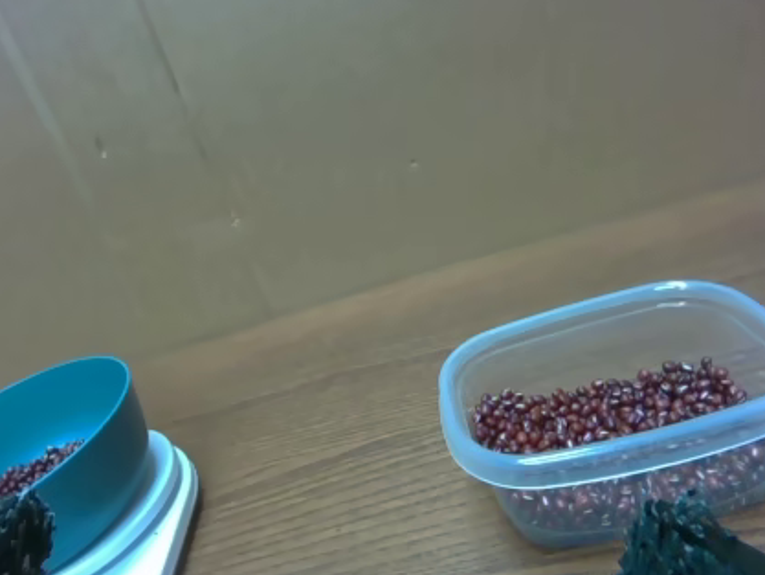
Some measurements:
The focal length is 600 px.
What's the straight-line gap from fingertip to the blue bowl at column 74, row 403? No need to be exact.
40 cm
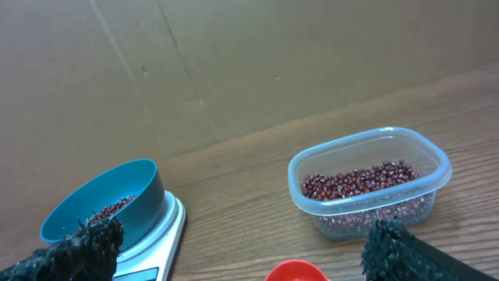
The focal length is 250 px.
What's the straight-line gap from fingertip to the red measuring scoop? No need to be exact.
18 cm
